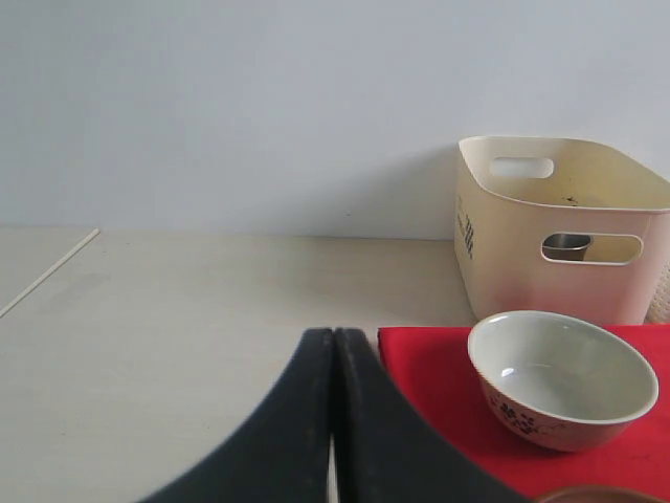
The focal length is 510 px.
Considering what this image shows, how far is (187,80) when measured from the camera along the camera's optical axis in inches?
22.80

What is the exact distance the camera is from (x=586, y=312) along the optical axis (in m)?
0.457

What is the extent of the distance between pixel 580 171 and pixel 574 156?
18 mm

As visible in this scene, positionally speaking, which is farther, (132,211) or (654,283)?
(132,211)

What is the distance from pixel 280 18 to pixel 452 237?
33.3 cm

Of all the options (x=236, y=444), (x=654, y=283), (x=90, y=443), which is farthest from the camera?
(x=654, y=283)

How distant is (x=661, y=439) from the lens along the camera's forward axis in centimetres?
36.4

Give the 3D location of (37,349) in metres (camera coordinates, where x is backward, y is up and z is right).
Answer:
(-0.461, -0.107, -0.262)

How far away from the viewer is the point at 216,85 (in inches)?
22.86

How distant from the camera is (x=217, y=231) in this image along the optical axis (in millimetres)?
671

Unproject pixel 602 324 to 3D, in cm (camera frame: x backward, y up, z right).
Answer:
(-46.2, -8.5, 23.9)

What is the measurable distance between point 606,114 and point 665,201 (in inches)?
6.03

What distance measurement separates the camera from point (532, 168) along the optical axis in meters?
0.613

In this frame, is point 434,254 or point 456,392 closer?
point 456,392

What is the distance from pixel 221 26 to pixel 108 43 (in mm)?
127

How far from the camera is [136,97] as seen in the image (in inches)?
23.33

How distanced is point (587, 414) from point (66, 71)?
60.8 centimetres

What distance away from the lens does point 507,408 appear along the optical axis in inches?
13.07

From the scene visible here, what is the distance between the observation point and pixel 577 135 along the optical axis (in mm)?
589

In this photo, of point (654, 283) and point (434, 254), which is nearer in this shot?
point (654, 283)

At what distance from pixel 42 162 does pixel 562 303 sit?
604 mm

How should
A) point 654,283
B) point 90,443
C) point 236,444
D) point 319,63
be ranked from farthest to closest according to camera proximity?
point 319,63, point 654,283, point 90,443, point 236,444

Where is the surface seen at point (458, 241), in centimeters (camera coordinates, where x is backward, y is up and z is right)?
(-59.2, -1.5, 14.3)
